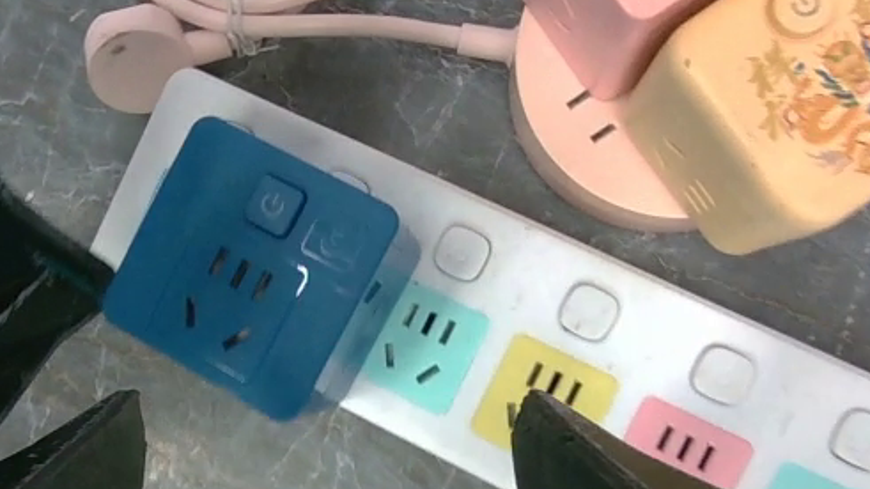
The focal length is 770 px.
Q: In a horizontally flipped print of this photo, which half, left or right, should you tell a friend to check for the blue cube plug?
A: right
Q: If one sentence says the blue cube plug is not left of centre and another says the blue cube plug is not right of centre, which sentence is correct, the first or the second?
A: the second
